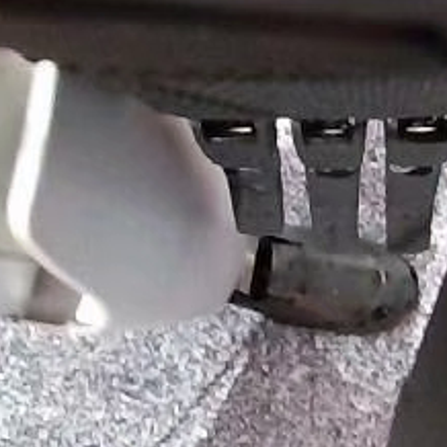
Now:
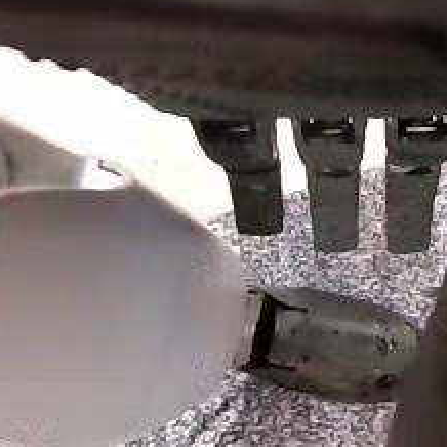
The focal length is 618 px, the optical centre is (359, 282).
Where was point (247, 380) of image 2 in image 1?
[251, 315]
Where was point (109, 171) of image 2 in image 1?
hidden
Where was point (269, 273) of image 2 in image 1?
hidden
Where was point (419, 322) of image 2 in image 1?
hidden
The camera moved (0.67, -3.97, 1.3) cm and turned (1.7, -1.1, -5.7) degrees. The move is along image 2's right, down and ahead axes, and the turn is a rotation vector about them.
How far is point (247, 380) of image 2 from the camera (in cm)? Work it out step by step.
In image 1: (251, 315)
Lens distortion: small
Corrected for the turn = (251, 315) rotated by (-1.7, 1.1, 5.7) degrees = (259, 323)
Disparity in y = 323 - 380 = -57 px
Pixels from centre = 323 - 282 = 41 px
Depth = (focal length * move down - pixels from centre * move ahead) / disparity = (618 * (-3.97) - 41 * 1.3) / (-57) = (-2453.46 - 53.3) / (-57) = -2506.76 / (-57) = 44.0 cm
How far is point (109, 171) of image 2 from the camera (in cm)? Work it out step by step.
In image 1: hidden, so can't triangulate
Depth ~ 16.4 cm
